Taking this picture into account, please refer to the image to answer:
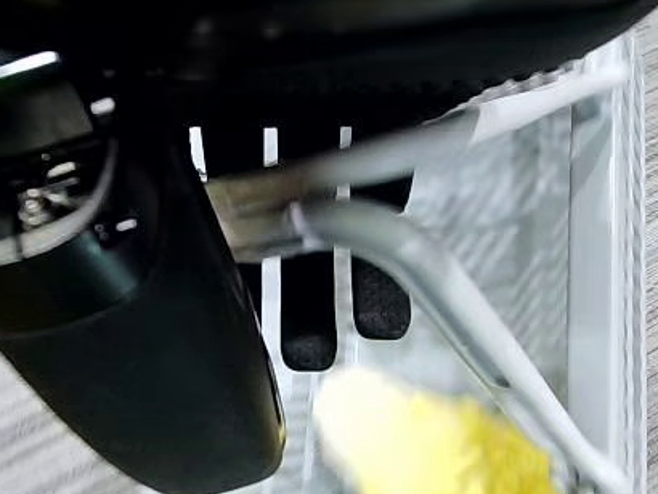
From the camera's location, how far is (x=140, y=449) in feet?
0.23

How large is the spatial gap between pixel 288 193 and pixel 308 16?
1.88 inches

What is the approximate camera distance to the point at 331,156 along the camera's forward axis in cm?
9.4

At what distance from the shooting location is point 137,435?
2.71 inches

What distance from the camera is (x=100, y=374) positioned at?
59 mm

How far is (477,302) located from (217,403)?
0.08 m

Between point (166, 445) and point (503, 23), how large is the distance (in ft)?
0.23

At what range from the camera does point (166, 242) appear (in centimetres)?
5.7

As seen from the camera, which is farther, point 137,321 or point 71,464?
point 71,464

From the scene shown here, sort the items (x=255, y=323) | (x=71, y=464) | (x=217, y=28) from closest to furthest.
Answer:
1. (x=217, y=28)
2. (x=255, y=323)
3. (x=71, y=464)

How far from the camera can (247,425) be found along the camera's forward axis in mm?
79

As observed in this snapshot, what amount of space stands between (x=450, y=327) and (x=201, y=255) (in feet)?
0.27

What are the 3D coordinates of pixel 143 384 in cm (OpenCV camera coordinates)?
(-2.5, 1.9, 6.3)

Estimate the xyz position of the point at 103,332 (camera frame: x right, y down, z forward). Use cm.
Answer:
(-2.7, 1.0, 5.5)

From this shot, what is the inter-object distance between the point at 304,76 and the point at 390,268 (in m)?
0.05

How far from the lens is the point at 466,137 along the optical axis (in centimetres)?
10.4

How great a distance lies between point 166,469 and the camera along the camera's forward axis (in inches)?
2.98

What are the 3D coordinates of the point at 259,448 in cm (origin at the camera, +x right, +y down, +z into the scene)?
(-1.3, 3.6, 8.4)

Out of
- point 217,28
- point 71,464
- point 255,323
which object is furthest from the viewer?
point 71,464

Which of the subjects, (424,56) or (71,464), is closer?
(424,56)

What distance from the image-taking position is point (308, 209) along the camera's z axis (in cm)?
9.6
